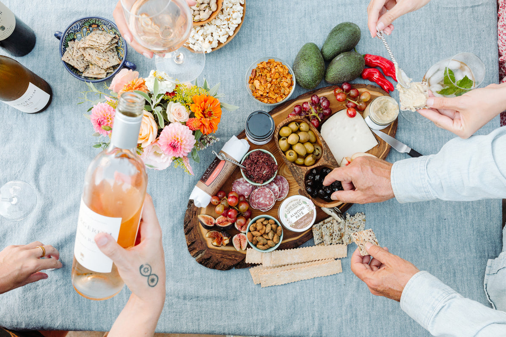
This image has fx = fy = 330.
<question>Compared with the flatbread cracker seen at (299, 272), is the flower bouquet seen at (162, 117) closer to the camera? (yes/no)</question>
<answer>yes</answer>
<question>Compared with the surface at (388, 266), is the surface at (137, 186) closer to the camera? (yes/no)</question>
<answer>yes</answer>
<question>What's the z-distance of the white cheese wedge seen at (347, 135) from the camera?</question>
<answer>~74.5 centimeters</answer>
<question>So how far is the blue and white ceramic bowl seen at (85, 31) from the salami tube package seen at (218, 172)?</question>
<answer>~41.8 centimeters</answer>
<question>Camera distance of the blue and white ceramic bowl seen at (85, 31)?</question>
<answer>~71.4 centimeters</answer>
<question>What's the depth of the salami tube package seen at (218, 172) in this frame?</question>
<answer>~71.2 centimeters</answer>
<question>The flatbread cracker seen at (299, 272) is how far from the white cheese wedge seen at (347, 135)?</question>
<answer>~32.4 centimeters</answer>
